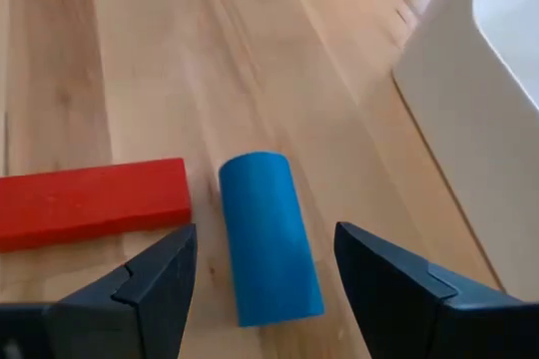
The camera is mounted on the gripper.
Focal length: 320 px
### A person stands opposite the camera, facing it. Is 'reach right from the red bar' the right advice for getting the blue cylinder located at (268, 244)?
no

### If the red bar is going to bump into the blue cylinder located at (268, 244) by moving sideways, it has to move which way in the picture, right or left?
right

